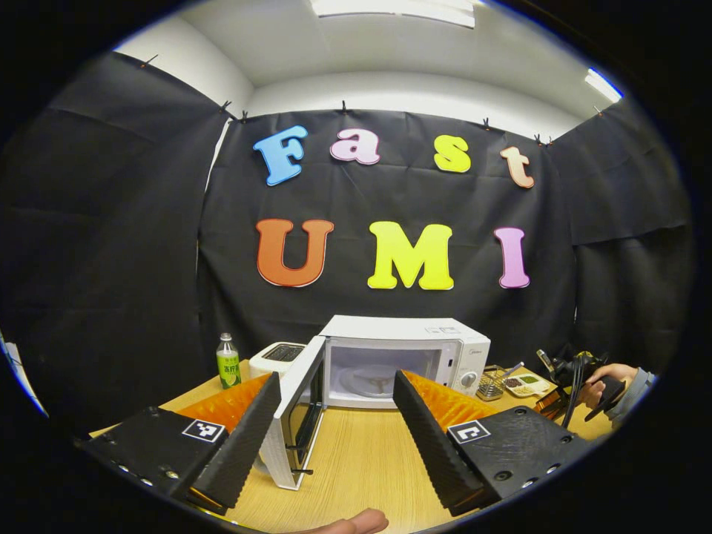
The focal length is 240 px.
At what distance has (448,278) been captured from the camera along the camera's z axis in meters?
0.885

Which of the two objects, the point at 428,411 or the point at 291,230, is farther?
the point at 291,230

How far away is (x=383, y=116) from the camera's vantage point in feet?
3.112

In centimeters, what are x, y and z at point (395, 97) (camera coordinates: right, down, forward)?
(23.2, -105.8, 97.2)

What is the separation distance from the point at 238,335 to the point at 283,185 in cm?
74.3

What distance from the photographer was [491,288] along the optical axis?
2.817ft

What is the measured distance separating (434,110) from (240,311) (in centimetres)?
147.4

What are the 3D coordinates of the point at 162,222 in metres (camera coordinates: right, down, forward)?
(-0.713, -0.195, 0.649)

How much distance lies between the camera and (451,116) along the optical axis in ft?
3.173

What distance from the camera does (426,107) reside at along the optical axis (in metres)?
0.970

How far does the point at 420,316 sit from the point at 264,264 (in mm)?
645

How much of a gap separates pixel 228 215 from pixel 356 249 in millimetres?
571

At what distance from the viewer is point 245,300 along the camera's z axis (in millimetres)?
854

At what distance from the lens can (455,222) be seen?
0.912 metres

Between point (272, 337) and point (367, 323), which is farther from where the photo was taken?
point (272, 337)

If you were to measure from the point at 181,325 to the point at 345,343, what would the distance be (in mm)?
698

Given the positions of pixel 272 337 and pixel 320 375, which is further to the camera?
pixel 272 337

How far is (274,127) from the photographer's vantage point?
930 millimetres

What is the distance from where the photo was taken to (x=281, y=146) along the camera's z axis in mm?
926

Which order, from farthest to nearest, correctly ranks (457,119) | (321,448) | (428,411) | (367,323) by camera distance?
(457,119), (367,323), (321,448), (428,411)

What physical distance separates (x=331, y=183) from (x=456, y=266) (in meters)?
0.640

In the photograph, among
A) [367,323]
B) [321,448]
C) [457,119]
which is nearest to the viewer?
[321,448]

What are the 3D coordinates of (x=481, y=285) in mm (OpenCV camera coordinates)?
(512, 81, 866)
